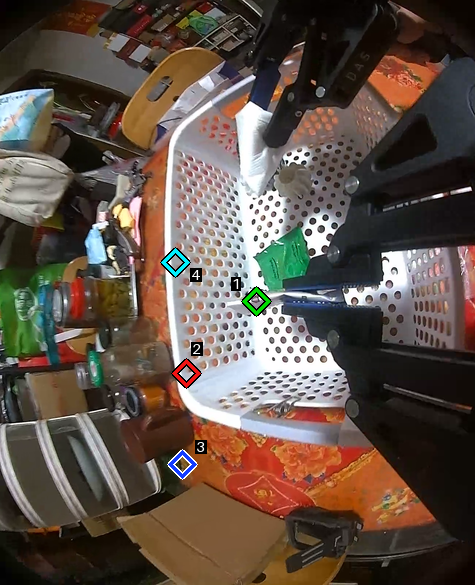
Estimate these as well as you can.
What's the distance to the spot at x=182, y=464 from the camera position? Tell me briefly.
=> 38.1 cm from the camera.
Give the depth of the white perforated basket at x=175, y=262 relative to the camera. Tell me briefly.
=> Depth: 20.1 cm.
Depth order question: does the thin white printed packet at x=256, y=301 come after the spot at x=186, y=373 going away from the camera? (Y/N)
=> N
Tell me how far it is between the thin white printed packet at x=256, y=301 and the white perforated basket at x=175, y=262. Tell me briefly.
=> About 10.7 cm.
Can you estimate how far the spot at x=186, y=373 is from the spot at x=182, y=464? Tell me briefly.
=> Around 35.8 cm.
